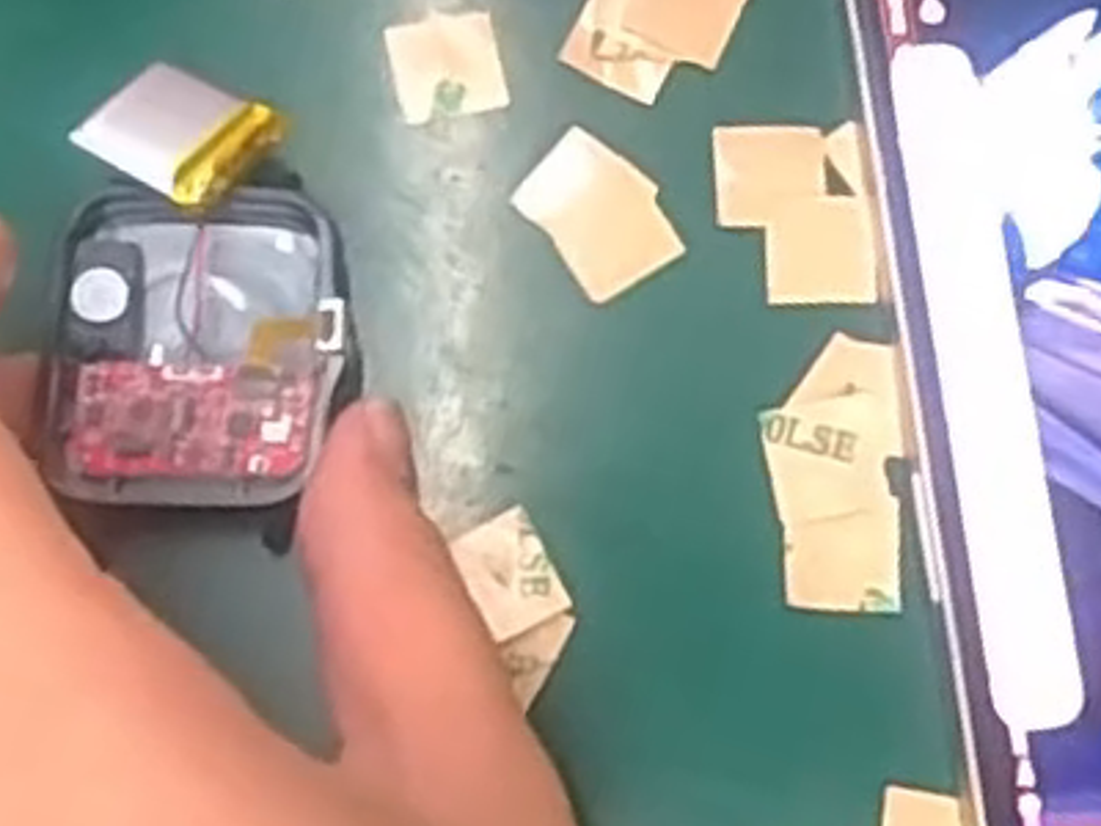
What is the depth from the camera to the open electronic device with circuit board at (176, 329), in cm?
22.3
